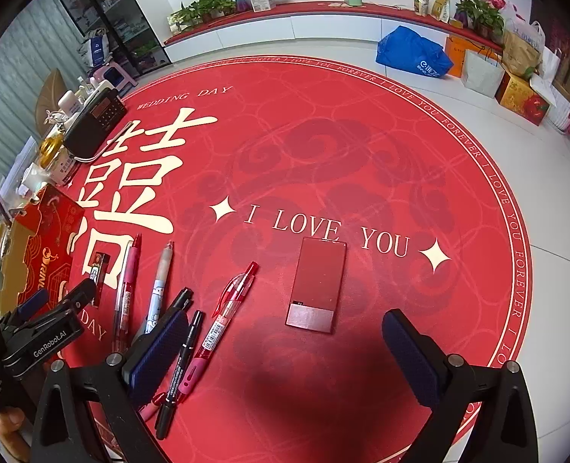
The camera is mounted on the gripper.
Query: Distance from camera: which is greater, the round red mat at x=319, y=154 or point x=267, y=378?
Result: the round red mat at x=319, y=154
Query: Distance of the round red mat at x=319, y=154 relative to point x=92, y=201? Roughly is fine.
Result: 359 mm
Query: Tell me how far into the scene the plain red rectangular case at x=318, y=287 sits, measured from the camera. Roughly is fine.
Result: 164 mm
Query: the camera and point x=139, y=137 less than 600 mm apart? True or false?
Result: true
